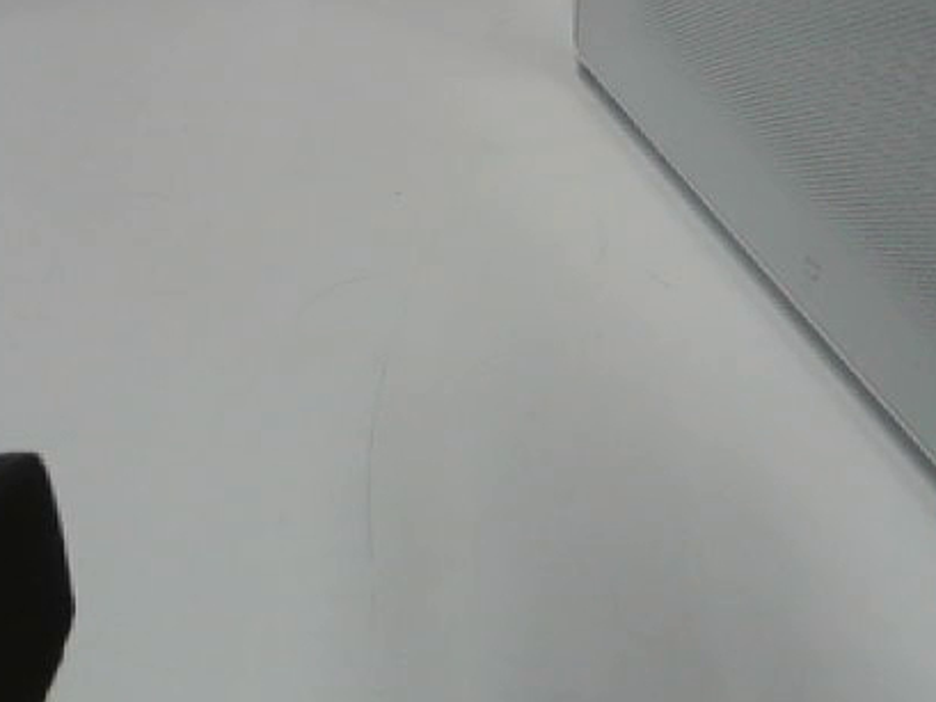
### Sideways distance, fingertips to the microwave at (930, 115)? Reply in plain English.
Measured sideways from the fingers, the position of the microwave at (930, 115) is 12.8 cm right.

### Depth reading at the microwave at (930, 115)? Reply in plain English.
The microwave at (930, 115) is at a depth of 34.0 cm.

